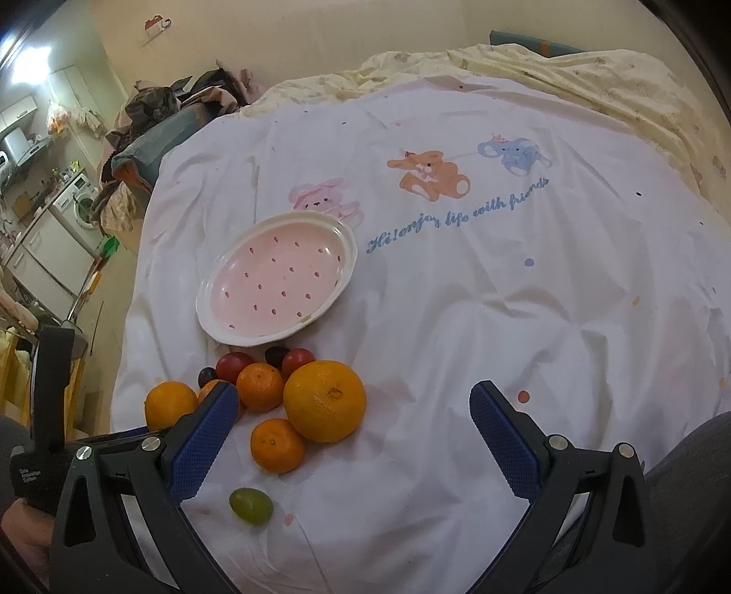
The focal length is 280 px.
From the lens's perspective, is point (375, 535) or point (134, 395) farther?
point (134, 395)

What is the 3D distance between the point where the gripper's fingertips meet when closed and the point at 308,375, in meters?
0.077

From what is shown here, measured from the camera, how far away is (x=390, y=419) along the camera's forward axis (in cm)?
19.5

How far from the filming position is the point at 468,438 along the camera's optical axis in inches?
6.63

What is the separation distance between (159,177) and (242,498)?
2.008 ft

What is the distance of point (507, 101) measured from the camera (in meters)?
0.498

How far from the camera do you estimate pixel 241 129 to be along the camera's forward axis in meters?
0.635

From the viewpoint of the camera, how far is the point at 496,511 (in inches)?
5.24

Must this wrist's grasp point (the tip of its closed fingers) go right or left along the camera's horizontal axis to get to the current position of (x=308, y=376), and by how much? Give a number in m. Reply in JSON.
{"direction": "left", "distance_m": 0.035}

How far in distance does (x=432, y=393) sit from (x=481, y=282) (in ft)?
0.412

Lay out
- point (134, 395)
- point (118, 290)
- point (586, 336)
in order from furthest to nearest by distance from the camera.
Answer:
point (118, 290)
point (134, 395)
point (586, 336)

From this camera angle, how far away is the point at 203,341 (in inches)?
11.12

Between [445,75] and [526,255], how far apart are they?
0.710m

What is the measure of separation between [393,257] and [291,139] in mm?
423

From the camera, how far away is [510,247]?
0.264m

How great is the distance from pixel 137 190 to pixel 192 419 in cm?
62.3

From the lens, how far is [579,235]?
0.775 feet

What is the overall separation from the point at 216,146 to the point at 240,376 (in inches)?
24.74

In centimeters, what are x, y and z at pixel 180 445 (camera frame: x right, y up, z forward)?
(-5.2, -4.2, 6.5)

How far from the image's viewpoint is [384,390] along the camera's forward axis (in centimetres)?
21.3

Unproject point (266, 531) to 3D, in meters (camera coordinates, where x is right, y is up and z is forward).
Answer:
(-0.066, -0.171, 0.154)

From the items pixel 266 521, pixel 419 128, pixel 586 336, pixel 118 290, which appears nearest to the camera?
pixel 266 521

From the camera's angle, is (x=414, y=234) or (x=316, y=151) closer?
(x=414, y=234)

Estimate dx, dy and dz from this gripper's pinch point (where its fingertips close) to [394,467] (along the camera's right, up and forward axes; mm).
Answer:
(25, -74, 38)

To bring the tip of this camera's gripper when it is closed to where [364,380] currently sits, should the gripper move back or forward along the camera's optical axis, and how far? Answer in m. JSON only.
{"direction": "forward", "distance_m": 0.096}

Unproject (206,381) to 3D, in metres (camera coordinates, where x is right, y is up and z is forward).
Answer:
(-0.144, -0.075, 0.240)

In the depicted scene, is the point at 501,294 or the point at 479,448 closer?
the point at 479,448
